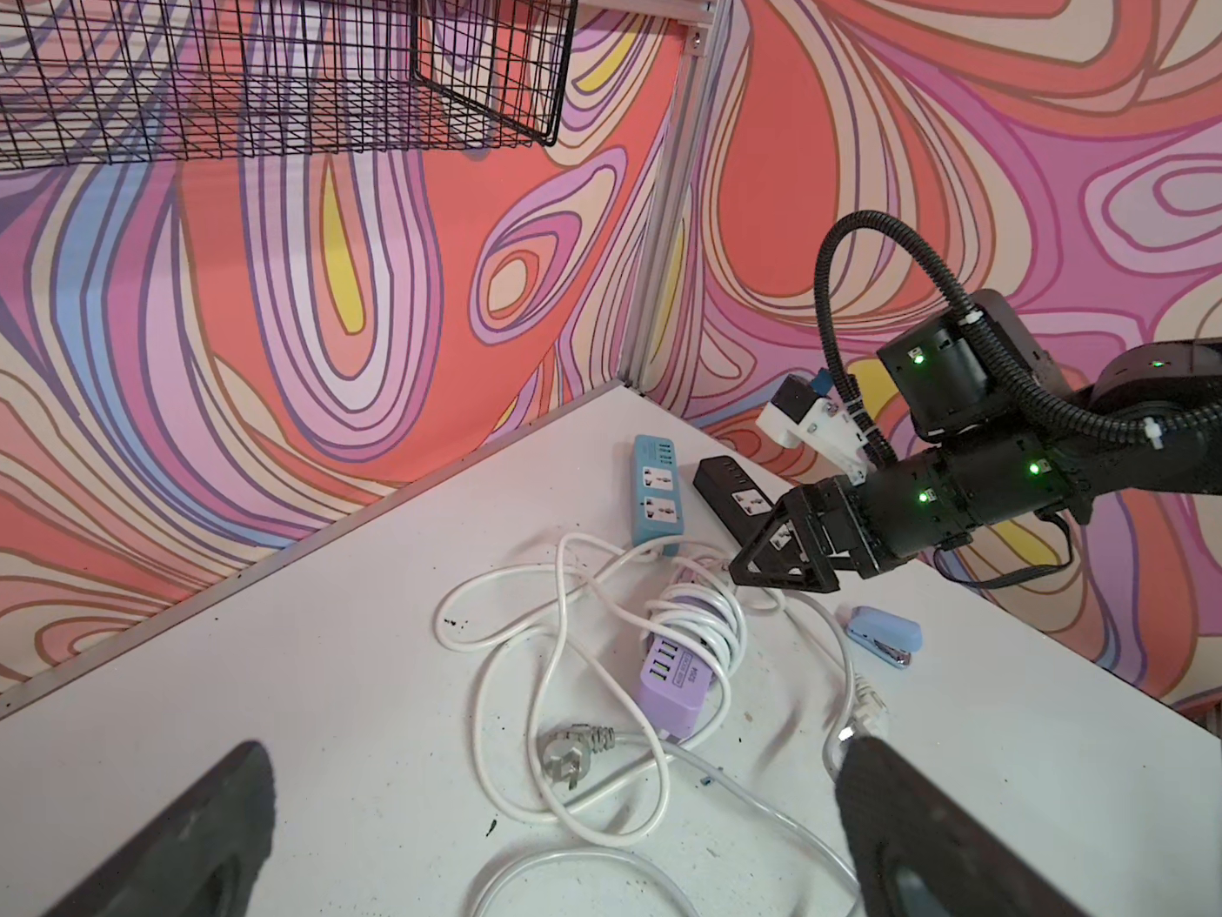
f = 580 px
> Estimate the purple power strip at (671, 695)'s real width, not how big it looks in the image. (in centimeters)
4.9 cm
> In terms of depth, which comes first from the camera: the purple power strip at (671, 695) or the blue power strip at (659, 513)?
the purple power strip
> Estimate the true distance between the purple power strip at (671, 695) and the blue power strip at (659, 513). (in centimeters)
23.4 cm
